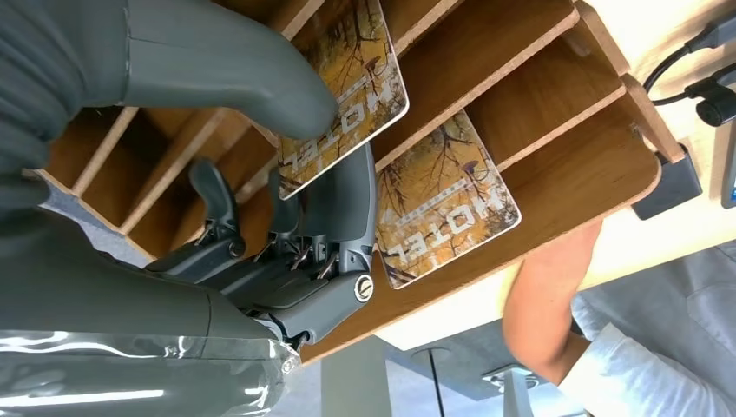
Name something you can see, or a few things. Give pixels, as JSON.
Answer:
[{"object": "printed hotel card", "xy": [352, 91]}]

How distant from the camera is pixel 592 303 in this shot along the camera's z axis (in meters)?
0.57
